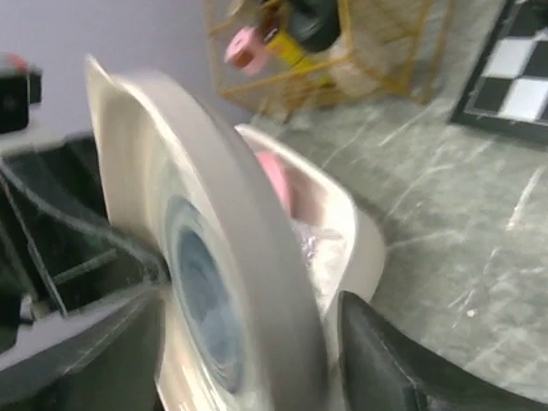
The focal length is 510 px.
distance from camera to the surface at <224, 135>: 6 inches
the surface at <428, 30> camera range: 23 inches
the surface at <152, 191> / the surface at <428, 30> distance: 18 inches
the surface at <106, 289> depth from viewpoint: 11 inches
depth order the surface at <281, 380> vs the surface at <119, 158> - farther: The surface at <119, 158>
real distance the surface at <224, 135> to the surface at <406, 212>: 16 inches
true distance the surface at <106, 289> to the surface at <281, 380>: 8 inches
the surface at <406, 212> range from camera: 21 inches
